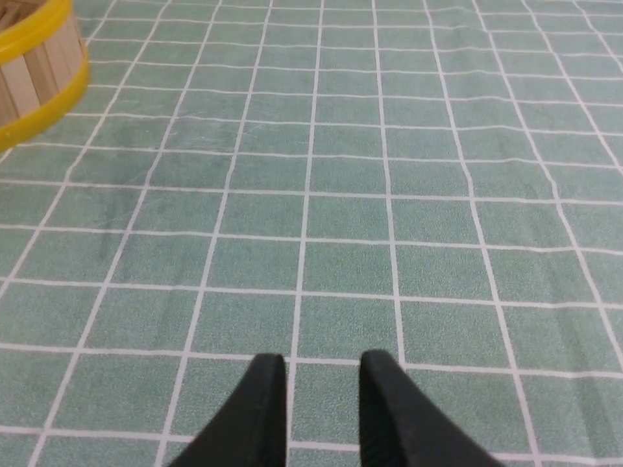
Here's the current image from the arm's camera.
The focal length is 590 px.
Is the spot at 300,133 in excess of 72 cm from the lens?
No
how far away is the spot at 586,139 from the camera in this shot
Approx. 38.6 cm
Compare the spot at 51,228 with the spot at 353,322: which one is closer to the camera?
The spot at 353,322
Please tell me whether the spot at 262,284 or the spot at 447,77 is farther from the camera.
The spot at 447,77
In the actual world, the spot at 529,42 is how far from the spot at 447,77?
Approx. 9.4 cm
